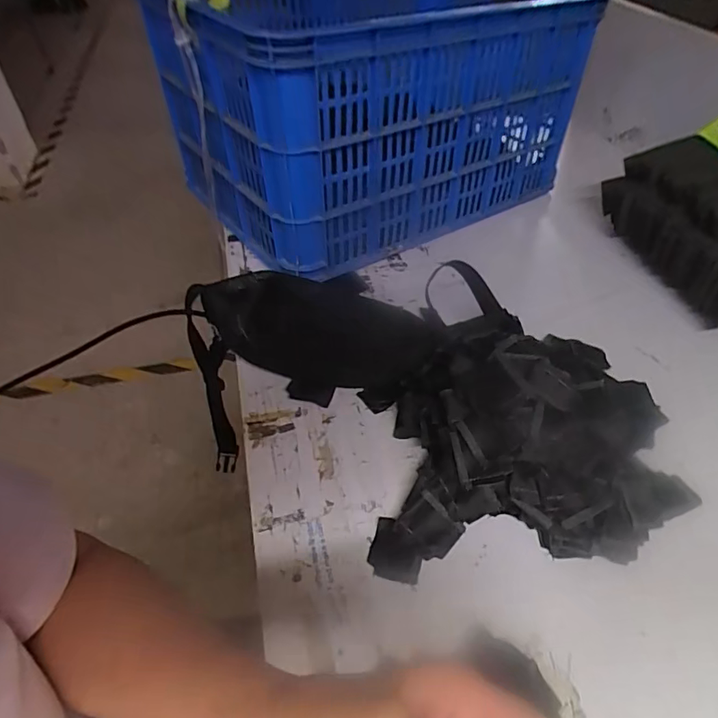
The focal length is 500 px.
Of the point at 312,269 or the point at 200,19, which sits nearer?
the point at 200,19

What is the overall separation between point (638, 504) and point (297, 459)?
0.338 metres

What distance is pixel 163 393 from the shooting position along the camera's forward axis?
1.715 metres

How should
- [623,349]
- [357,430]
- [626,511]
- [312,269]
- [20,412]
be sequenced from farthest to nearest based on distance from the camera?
[20,412]
[312,269]
[623,349]
[357,430]
[626,511]

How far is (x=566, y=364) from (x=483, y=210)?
0.485 metres

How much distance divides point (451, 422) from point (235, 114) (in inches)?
19.19

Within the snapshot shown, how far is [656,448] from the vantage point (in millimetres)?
521

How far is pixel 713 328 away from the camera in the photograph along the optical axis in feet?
2.166

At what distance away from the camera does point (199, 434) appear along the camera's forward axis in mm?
1585

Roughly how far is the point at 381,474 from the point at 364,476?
18 millimetres

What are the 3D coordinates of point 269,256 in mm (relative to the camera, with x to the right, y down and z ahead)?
(-134, -155, 788)

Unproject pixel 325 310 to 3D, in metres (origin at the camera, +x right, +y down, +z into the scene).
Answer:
(-0.038, -0.058, 0.615)

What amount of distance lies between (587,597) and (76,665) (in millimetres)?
375

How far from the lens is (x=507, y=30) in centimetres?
67.0

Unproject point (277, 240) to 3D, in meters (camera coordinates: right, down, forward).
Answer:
(-0.111, -0.165, 0.727)

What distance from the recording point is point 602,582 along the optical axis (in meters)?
0.417

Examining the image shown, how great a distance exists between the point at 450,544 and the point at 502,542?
51 mm

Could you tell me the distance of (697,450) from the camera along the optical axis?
52.1cm

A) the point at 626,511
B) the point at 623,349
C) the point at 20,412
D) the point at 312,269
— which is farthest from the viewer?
the point at 20,412

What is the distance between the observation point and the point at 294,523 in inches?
18.71

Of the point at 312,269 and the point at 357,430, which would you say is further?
the point at 312,269

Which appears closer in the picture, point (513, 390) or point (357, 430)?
point (513, 390)

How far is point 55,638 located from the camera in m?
0.277
